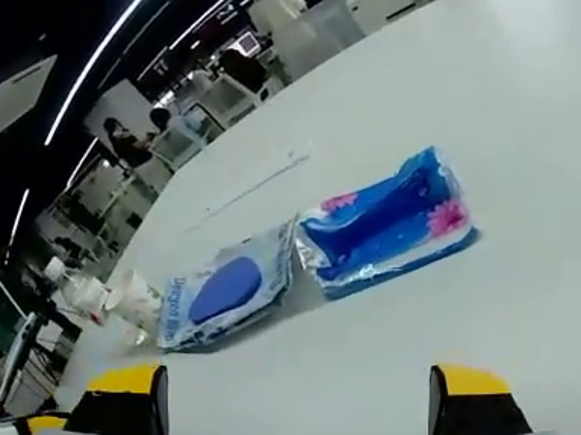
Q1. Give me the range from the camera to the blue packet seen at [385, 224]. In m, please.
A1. Roughly 0.244 m from the viewpoint.

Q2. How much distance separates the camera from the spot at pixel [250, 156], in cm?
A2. I'd estimate 66.9 cm.

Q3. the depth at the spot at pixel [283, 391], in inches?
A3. It's roughly 8.1 in from the lens.

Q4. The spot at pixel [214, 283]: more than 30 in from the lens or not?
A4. no

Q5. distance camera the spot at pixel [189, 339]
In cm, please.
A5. Its depth is about 31.4 cm.

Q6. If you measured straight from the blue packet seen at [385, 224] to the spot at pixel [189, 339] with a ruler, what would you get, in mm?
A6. I'd say 232 mm.

